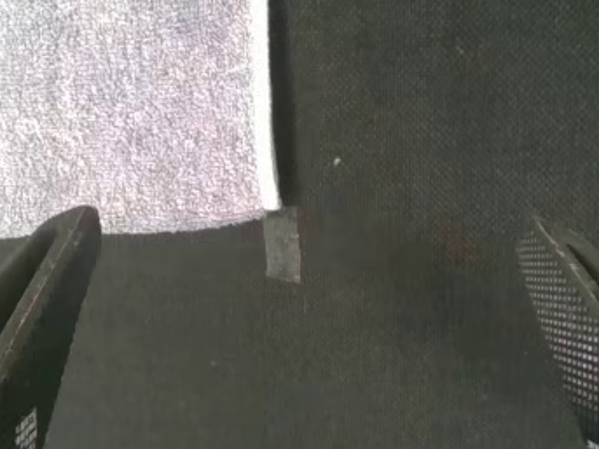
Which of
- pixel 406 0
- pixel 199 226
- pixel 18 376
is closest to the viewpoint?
pixel 18 376

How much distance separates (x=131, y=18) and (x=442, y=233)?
139 millimetres

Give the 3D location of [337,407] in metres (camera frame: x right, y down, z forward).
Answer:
(0.016, 0.078, 0.238)

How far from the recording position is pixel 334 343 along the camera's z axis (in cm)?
23.1

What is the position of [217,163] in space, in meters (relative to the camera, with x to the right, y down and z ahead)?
(-0.031, -0.023, 0.215)

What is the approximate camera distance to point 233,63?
207 mm

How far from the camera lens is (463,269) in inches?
8.56

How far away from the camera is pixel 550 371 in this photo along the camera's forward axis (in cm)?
22.3

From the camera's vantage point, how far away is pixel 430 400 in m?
0.232

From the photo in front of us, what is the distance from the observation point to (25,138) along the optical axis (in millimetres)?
223

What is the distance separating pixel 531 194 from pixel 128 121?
151 millimetres

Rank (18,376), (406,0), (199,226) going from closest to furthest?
(18,376), (406,0), (199,226)

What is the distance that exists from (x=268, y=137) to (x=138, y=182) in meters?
0.054

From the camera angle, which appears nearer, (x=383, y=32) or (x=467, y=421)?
(x=383, y=32)

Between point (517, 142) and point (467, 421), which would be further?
point (467, 421)

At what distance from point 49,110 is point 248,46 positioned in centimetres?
8.3

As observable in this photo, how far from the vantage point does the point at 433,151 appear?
209 mm

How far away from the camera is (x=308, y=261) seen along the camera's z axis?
224 mm

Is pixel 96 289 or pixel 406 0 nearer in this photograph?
pixel 406 0

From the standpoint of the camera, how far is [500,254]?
0.215m

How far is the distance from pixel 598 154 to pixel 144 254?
17.4 centimetres

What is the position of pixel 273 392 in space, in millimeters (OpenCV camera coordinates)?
(-11, 72, 240)

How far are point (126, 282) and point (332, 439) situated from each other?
11.2 cm
